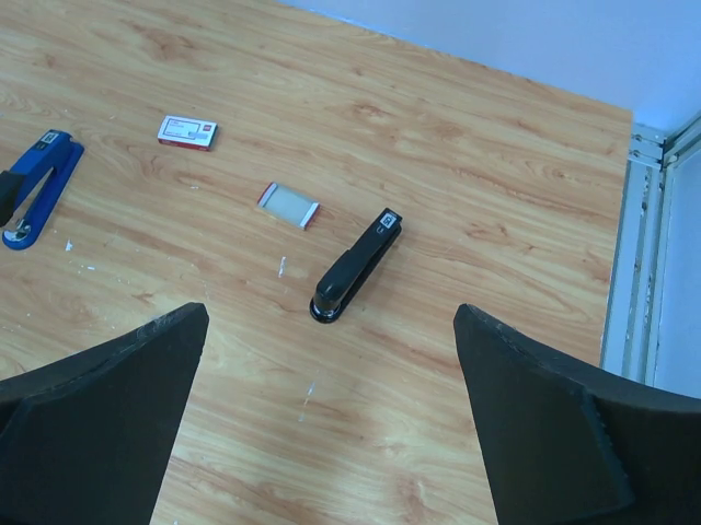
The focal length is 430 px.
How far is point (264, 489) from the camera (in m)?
0.412
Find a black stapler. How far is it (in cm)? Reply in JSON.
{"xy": [354, 267], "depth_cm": 45.0}
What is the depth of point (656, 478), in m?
0.058
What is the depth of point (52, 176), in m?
0.519
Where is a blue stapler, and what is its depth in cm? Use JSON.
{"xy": [55, 155], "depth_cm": 50.9}
